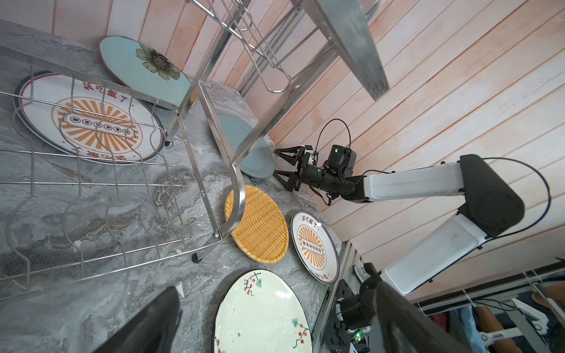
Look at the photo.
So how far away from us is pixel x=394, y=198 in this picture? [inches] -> Estimated at 17.4 in.
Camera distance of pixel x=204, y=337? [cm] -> Looks like 27.1 cm.
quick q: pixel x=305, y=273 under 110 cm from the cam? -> yes
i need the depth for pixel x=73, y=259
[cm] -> It's about 22.4 cm away.
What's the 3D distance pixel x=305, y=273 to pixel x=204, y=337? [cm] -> I'd say 28.0 cm.
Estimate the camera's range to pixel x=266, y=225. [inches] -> Looks like 18.5 in.
